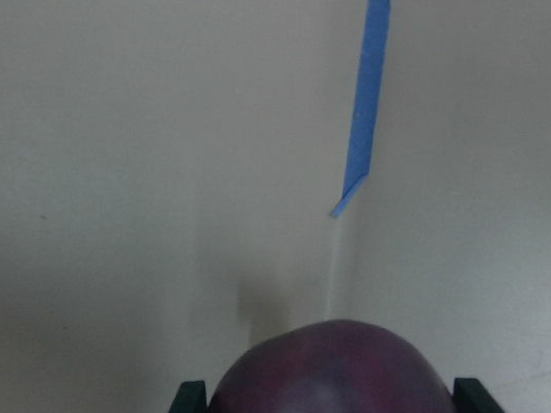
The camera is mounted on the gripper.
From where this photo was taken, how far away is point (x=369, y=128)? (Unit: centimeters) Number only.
19.2
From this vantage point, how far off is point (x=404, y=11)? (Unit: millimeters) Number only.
190
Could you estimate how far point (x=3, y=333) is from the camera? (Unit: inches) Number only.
7.0
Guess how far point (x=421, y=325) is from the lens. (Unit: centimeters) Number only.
20.1
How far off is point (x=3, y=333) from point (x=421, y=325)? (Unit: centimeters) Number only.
16.3
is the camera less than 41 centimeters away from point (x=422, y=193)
yes
